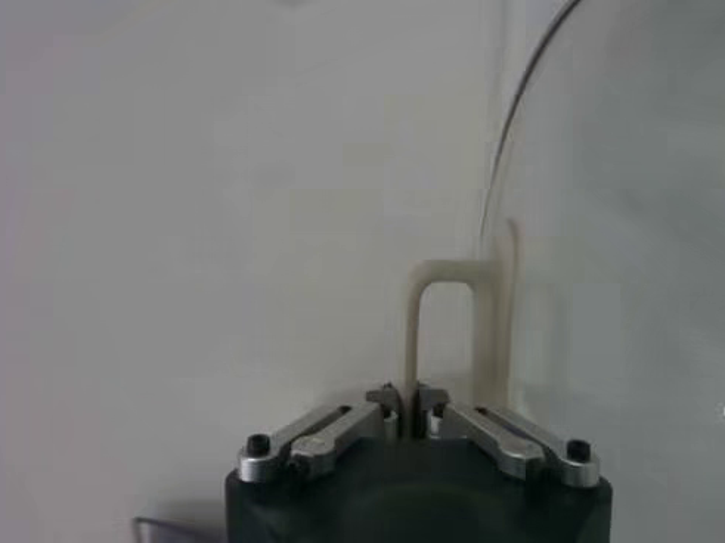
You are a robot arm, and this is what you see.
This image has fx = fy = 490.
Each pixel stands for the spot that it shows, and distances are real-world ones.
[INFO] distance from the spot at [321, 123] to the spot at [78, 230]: 29.3 cm
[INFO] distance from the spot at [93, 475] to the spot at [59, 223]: 35.7 cm
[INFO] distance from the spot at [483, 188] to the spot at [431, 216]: 6.5 cm
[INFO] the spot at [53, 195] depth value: 52.9 cm
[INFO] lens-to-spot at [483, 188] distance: 53.6 cm
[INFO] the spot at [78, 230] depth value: 54.7 cm
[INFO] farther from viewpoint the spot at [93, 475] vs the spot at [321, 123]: The spot at [93, 475]
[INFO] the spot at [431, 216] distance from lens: 54.8 cm
